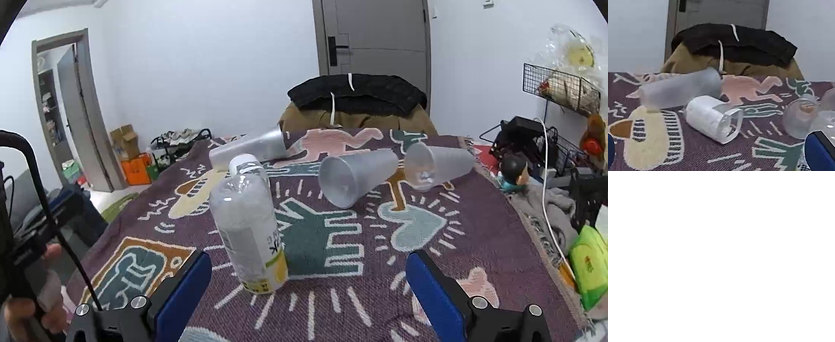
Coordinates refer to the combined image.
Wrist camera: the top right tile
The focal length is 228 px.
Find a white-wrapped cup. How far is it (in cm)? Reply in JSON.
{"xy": [713, 120], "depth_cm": 38.6}
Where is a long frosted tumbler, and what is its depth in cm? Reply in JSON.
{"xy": [680, 92], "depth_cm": 51.2}
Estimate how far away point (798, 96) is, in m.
0.676
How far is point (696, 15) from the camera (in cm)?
184.1
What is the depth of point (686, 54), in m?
0.826
